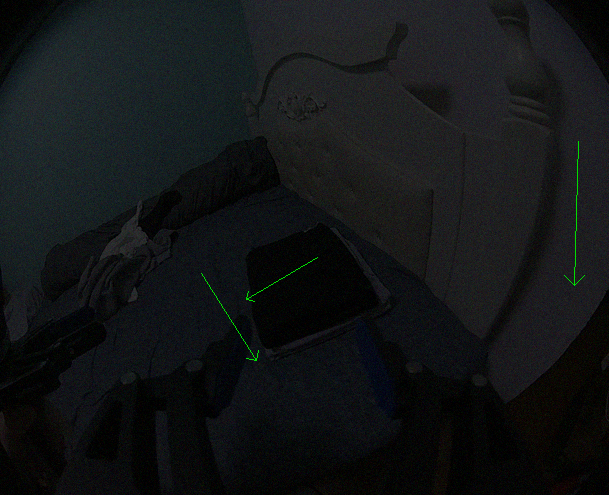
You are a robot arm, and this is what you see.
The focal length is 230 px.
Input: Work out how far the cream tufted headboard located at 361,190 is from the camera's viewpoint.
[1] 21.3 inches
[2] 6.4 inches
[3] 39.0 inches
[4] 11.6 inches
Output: 1
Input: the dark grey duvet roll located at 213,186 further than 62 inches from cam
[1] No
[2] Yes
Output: 1
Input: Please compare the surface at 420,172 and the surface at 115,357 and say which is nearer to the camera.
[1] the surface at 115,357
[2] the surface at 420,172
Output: 2
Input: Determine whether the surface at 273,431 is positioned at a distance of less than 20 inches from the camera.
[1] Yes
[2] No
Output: 1
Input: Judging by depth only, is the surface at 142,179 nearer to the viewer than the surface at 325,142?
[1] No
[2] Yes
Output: 1
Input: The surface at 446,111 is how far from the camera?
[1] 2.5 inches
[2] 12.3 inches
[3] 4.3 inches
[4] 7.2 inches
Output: 2
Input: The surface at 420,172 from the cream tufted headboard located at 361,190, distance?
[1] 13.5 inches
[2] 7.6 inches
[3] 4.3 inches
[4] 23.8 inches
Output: 2
